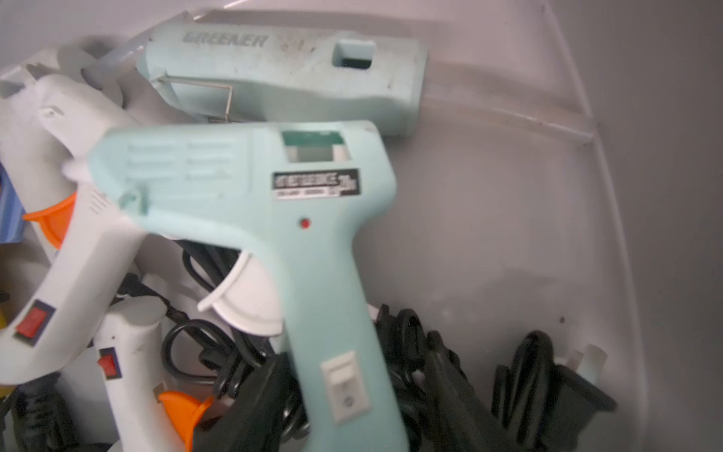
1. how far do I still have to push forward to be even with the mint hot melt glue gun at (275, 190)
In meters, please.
about 0.015 meters
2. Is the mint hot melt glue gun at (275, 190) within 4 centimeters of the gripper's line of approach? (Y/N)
N
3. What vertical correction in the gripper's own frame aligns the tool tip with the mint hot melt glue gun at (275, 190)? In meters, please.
up: 0.060 meters
